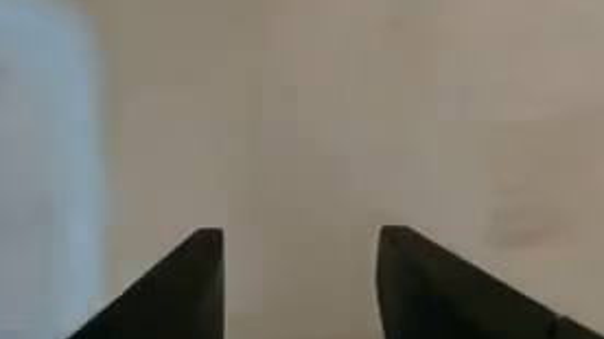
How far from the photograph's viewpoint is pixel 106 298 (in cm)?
26.7

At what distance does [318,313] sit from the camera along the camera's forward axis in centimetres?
28.4

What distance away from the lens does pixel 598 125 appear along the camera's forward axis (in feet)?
0.89

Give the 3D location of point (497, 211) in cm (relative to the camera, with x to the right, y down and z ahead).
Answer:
(7.3, 1.5, 27.9)

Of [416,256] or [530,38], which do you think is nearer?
[416,256]

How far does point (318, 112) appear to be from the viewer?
25.3cm

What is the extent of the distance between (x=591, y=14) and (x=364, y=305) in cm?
13.6

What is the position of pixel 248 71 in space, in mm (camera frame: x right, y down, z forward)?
(-19, -34, 244)

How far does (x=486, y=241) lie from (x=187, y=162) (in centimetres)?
12.0

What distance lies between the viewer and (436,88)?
0.26m

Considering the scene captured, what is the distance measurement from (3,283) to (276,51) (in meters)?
0.13

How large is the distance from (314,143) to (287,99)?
0.063ft

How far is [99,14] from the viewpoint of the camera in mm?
229

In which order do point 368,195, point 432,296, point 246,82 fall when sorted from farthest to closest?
1. point 368,195
2. point 246,82
3. point 432,296

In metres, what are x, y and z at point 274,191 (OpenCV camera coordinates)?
(-0.011, 0.008, 0.262)

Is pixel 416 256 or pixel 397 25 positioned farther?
pixel 397 25

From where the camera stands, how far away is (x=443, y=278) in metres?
0.09

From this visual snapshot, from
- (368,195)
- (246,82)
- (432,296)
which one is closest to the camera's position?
(432,296)

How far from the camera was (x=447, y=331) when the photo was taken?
0.270 ft

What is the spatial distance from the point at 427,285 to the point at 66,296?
208mm

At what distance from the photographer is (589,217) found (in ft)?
0.94
